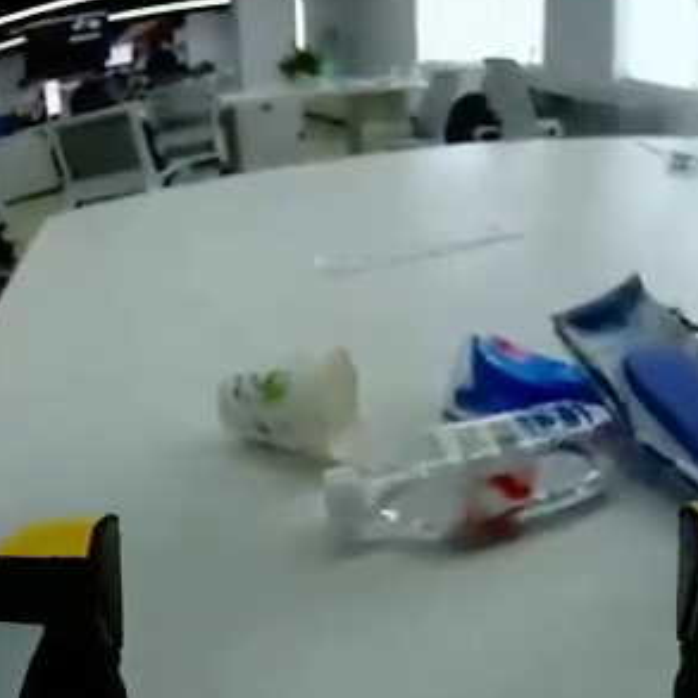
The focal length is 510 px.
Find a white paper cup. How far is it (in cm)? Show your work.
Location: (289, 401)
Opposite edges: (281, 367), (304, 457)
Apparent size = √((304 − 281)² + (457 − 367)²) = 93 px
Physical size ≈ 6.1 cm
Distance from the camera = focal length × physical size / apparent size = 510 × 6.1 / 93 = 33.5 cm
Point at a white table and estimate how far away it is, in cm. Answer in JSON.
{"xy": [358, 670], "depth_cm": 20.0}
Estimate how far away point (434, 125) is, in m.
2.508
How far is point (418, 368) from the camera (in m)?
0.425
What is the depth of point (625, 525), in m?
0.268
